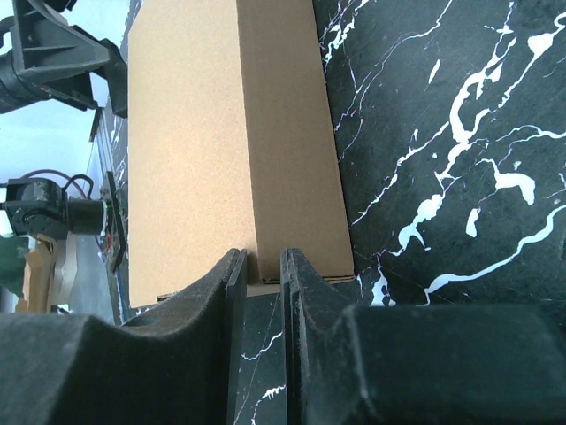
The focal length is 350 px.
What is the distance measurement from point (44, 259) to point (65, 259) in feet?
0.212

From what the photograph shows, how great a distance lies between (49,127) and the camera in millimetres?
764

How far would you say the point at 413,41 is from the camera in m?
0.163

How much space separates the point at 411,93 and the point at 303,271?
4.21 inches

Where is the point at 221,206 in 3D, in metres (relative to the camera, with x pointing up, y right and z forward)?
(0.004, -0.030, 0.169)

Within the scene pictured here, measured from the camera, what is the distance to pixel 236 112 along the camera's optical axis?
16.6 centimetres

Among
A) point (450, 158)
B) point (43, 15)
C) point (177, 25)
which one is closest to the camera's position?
point (450, 158)

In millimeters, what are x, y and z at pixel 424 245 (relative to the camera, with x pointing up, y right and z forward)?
(-13, 62, 152)

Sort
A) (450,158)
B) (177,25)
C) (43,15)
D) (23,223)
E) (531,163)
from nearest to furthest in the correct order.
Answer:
1. (531,163)
2. (450,158)
3. (177,25)
4. (43,15)
5. (23,223)

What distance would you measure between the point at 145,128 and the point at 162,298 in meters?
0.133

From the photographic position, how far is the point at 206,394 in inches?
2.80

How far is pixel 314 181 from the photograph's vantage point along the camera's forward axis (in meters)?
0.177

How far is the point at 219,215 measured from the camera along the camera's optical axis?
170 millimetres

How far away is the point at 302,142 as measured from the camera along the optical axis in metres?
0.179

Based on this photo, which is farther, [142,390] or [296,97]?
[296,97]

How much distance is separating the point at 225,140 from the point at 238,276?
83 millimetres

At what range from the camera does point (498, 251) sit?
0.129 metres

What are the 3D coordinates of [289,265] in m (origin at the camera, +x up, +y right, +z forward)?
(-0.017, 0.002, 0.117)

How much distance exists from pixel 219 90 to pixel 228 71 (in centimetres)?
1.1

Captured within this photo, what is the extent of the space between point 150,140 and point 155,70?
54 mm

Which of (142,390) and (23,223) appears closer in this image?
(142,390)

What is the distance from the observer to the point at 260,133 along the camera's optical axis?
16.3cm

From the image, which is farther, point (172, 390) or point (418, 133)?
point (418, 133)
